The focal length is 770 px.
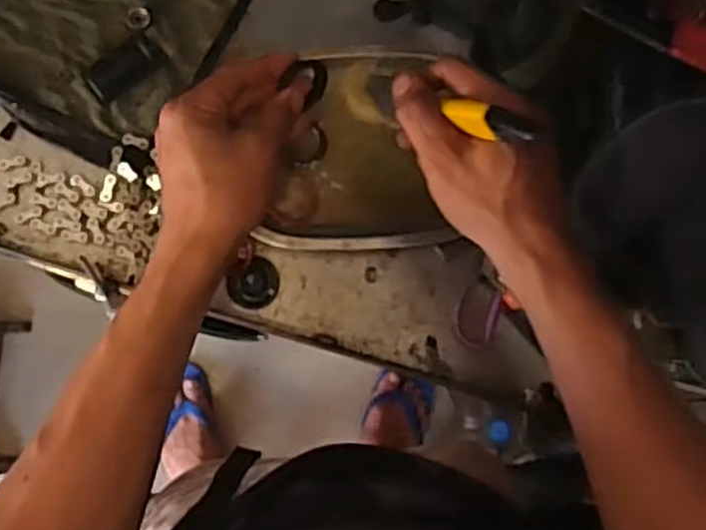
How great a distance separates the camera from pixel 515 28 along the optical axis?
0.578 m

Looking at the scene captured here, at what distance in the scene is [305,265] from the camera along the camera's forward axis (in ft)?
1.934

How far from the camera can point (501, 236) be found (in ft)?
1.411

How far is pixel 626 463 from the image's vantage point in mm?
421

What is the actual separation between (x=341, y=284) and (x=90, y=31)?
0.919 ft

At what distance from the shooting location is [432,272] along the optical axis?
1.951ft

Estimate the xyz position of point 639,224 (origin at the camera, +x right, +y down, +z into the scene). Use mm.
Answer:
(191, -31, 536)

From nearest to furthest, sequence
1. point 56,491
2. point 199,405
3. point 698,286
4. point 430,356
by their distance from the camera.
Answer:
point 56,491, point 698,286, point 430,356, point 199,405

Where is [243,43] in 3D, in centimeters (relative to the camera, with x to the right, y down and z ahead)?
(-8.9, -18.0, 59.8)

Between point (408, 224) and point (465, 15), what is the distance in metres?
0.173

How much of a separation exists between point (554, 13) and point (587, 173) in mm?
127

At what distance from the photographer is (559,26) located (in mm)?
571

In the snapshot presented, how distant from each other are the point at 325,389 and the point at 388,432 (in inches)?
6.45

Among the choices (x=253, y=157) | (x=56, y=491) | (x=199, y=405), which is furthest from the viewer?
(x=199, y=405)

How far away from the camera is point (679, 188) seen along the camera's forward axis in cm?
52.1

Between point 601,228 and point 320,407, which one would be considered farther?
point 320,407

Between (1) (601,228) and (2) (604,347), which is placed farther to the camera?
(1) (601,228)

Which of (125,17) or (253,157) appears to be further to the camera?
(125,17)

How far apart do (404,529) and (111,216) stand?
0.953 ft

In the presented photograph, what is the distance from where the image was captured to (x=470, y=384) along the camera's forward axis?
59.8cm

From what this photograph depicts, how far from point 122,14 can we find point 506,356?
15.51 inches

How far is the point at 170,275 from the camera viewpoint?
425 millimetres

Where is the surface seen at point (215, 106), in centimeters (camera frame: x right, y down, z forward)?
(-8.3, -9.6, 44.8)
